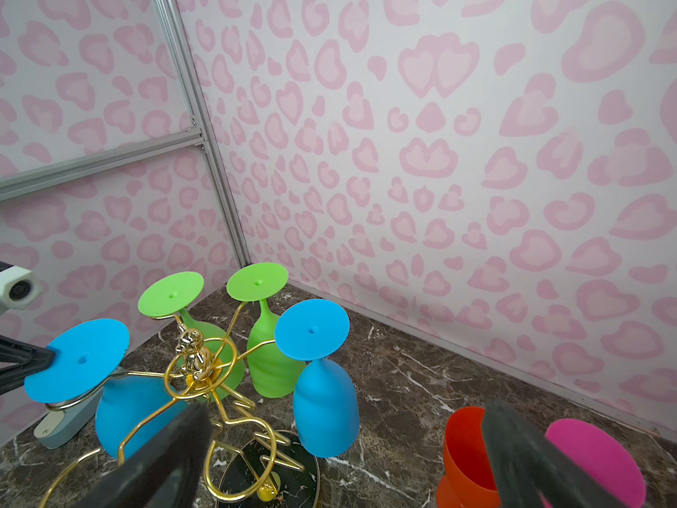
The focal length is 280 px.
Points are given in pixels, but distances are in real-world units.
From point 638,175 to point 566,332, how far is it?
26.4 cm

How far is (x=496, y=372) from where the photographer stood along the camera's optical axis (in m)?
0.559

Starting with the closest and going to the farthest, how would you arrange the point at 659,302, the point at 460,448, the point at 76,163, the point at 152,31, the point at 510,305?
the point at 460,448 < the point at 659,302 < the point at 510,305 < the point at 76,163 < the point at 152,31

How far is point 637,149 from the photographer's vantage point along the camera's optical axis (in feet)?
1.133

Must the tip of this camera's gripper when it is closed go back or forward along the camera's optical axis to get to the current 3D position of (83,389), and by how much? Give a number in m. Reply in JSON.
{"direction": "forward", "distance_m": 0.142}

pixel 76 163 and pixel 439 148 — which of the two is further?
pixel 76 163

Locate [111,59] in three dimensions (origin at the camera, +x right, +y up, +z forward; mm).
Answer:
(-468, 376, 600)

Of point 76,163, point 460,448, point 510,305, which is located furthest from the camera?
point 76,163

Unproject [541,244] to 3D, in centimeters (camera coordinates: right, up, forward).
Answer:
(33.0, 1.4, 45.3)

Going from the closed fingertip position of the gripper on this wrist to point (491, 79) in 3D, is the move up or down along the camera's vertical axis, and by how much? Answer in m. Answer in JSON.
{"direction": "up", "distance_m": 0.282}

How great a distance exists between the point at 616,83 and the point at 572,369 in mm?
442

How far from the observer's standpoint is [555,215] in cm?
42.5

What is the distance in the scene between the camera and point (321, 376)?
1.037 ft

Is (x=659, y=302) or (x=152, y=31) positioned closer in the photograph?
(x=659, y=302)

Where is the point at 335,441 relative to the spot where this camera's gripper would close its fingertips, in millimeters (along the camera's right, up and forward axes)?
(-4, -157, 241)

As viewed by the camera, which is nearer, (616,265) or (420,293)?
(616,265)

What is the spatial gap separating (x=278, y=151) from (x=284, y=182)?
0.235 ft

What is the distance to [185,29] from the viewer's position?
26.22 inches

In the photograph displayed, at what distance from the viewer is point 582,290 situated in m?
0.449

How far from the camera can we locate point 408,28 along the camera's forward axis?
0.429 m

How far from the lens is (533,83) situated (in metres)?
0.375

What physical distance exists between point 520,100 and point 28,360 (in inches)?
23.85

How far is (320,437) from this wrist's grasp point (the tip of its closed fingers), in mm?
276

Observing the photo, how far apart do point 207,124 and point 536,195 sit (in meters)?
0.766

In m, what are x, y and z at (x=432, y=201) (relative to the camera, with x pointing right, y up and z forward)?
(0.176, 0.090, 0.526)

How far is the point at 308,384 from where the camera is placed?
0.314 meters

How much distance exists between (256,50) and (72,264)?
1.900 ft
